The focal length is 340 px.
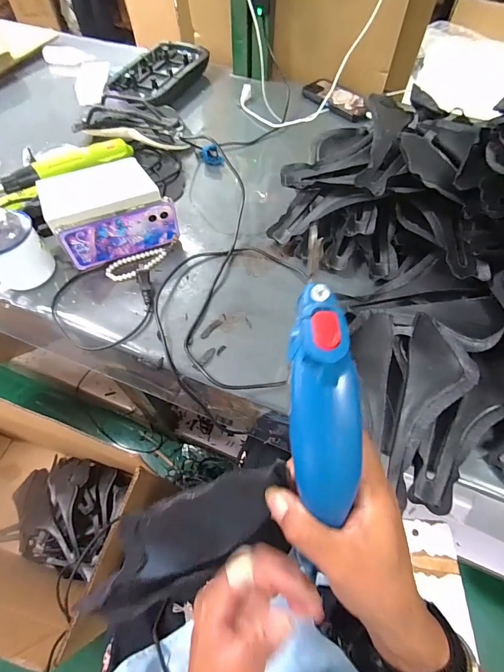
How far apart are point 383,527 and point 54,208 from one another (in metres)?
0.530

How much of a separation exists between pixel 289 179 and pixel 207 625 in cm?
55.3

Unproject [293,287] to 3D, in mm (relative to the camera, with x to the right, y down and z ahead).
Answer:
(63, -74, 514)

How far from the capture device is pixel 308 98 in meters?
0.805

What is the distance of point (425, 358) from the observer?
40.8 centimetres

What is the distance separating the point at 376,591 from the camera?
0.631ft

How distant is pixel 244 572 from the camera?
225 mm

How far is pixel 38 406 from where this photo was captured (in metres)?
1.357

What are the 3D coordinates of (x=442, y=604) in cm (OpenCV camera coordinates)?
(27.5, 38.7, 49.0)

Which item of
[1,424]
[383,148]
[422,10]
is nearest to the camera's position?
[383,148]

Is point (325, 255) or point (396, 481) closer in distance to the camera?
point (396, 481)

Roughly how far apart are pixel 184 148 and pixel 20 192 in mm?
306

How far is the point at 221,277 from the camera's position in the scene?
522 millimetres

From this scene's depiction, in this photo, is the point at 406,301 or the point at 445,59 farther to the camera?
the point at 445,59

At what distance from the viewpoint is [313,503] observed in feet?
0.663

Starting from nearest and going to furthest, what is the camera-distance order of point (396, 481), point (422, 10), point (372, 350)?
1. point (396, 481)
2. point (372, 350)
3. point (422, 10)

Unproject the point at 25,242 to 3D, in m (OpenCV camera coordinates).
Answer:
(-0.319, -0.131, 0.478)

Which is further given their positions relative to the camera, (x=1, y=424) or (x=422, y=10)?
(x=1, y=424)

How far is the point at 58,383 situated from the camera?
1297 millimetres

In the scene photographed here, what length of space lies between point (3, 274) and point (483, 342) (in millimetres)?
650

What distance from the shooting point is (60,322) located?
487 mm

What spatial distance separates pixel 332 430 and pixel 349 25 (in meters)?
0.931

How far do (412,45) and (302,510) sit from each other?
103.7 centimetres
